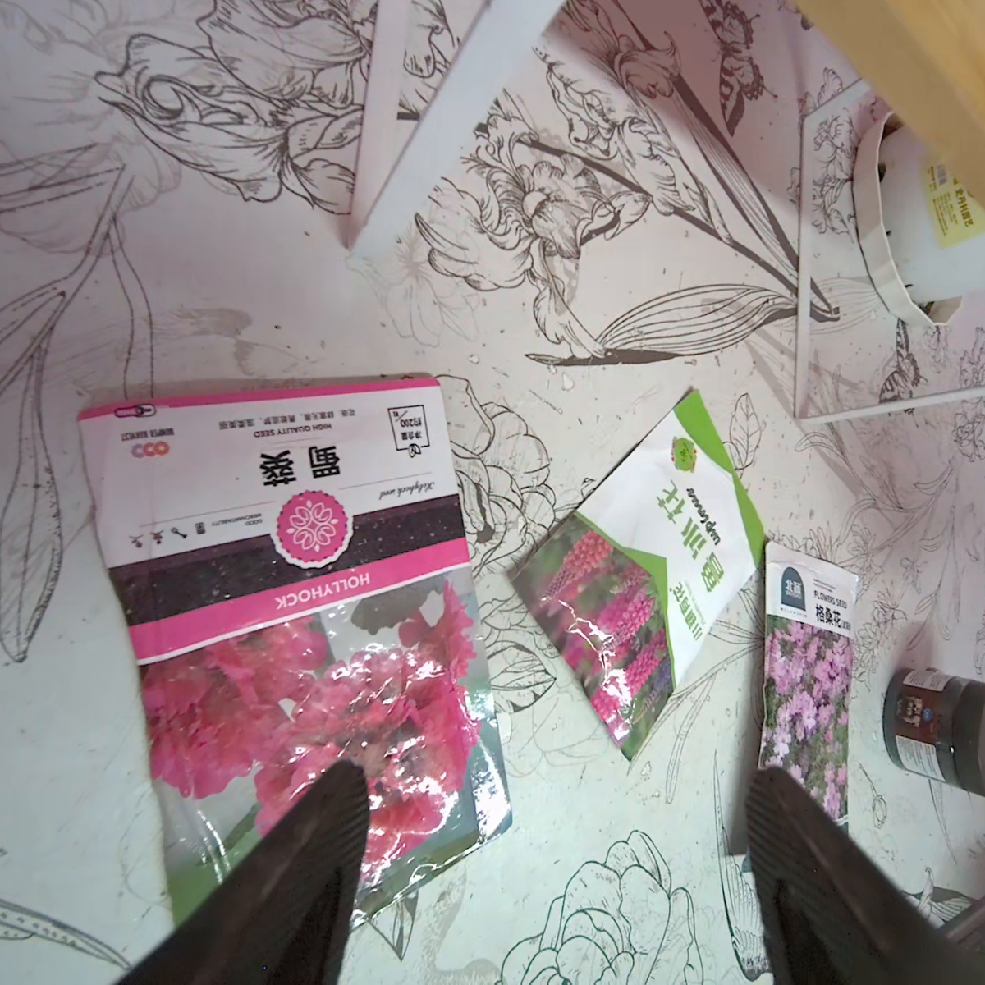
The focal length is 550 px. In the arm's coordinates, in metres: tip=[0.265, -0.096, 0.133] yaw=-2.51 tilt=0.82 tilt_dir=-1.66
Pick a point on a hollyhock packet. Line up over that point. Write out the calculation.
Hollyhock packet: at (280, 515)
Spot straight below the gripper: (362, 672)
Error right in the image: about -0.029 m
Error up in the image: about 0.051 m
Image right, in the arm's axes = (cos(yaw), sin(yaw)) = (cos(-2.51), sin(-2.51)) = (-0.807, -0.590)
Image up, in the arm's axes = (-sin(yaw), cos(yaw)) = (0.590, -0.807)
Move = error right * image right + error up * image up = -0.029 * (-0.807, -0.590) + 0.051 * (0.590, -0.807) = (0.053, -0.024) m
New position = tip + move = (0.265, -0.096) + (0.053, -0.024) = (0.318, -0.120) m
Length of the move = sqrt(0.053^2 + (-0.024)^2) = 0.058 m
Lined up before the move (within 0.02 m)? 0.058 >= 0.02, so no
